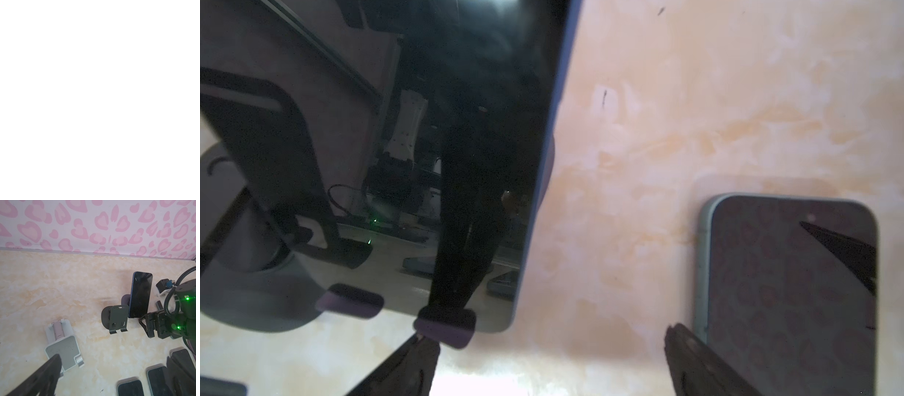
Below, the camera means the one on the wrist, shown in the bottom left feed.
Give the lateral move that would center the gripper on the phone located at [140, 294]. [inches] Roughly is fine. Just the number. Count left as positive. -4
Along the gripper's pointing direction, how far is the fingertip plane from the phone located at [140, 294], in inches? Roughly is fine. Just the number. 11
